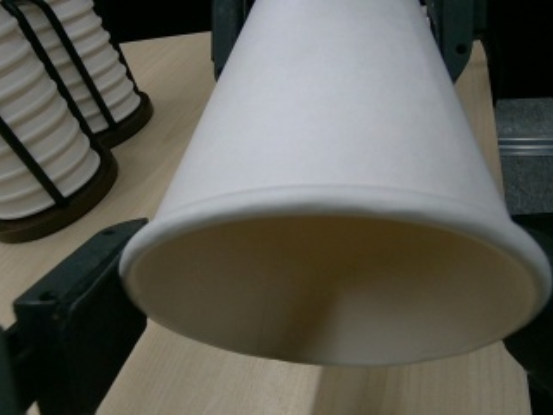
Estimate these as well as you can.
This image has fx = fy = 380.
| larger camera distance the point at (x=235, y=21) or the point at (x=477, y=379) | point at (x=477, y=379) |
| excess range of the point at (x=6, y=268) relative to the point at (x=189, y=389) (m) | 0.086 |
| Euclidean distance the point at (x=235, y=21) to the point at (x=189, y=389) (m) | 0.147 |
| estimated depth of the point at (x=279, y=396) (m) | 0.152 |
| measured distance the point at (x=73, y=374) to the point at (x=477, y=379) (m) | 0.139 |
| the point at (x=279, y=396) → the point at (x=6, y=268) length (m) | 0.207 |
